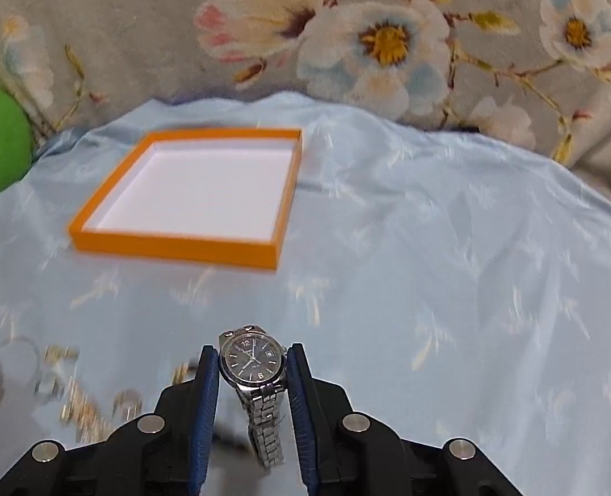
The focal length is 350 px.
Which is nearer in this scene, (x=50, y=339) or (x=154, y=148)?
(x=50, y=339)

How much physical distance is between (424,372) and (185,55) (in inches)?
19.68

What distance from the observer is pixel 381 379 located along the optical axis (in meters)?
0.21

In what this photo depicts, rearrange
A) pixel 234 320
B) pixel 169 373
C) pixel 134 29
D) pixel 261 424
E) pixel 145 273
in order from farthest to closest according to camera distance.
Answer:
1. pixel 134 29
2. pixel 145 273
3. pixel 234 320
4. pixel 169 373
5. pixel 261 424

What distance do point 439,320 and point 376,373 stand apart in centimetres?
7.3

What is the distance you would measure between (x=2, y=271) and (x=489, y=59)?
66.9 cm

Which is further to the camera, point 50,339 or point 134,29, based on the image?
point 134,29

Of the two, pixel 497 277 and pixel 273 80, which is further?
pixel 273 80

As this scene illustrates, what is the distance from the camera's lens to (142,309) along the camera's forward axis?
24.7 cm

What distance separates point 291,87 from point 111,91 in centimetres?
29.1

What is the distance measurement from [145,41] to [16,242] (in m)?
0.34

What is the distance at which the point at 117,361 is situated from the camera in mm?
205

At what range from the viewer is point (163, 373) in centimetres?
20.3

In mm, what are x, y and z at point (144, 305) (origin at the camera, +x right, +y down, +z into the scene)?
(-124, 44, 251)

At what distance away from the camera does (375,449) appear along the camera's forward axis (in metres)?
0.06

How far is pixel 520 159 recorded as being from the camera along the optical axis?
45.7 centimetres

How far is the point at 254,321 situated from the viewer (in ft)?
0.81

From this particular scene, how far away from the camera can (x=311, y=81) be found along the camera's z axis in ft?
1.56

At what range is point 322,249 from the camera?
0.32m

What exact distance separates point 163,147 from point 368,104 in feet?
0.99

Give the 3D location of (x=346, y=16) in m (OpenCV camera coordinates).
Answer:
(0.066, -0.308, 0.396)

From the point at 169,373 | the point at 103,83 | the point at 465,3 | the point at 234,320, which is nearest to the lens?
the point at 169,373

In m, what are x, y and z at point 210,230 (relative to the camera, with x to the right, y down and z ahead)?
(-0.090, -0.017, 0.329)
